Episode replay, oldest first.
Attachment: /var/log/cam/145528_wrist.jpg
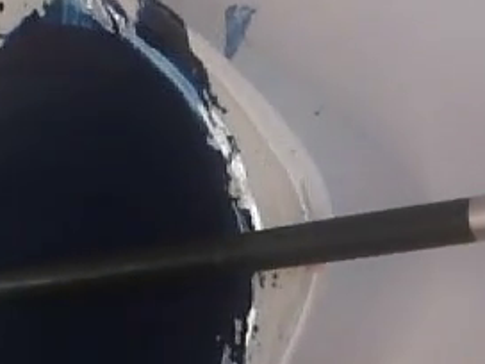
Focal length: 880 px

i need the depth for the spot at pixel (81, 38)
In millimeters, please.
~316 millimeters
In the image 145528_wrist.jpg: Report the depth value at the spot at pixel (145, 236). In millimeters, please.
~289 millimeters
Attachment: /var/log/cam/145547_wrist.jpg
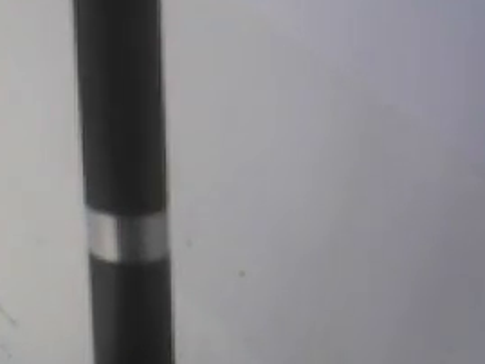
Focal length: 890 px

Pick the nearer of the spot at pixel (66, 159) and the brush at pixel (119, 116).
The brush at pixel (119, 116)
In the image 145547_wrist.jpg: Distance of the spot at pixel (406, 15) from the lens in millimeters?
~119 millimeters
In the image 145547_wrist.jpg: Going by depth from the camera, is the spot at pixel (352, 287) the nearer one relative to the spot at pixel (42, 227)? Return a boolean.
True
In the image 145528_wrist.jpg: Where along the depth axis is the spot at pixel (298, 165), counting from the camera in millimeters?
~253 millimeters
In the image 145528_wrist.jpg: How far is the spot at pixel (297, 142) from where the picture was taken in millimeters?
~265 millimeters
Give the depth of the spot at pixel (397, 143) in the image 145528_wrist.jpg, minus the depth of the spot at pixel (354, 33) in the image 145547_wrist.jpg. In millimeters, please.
129 millimeters
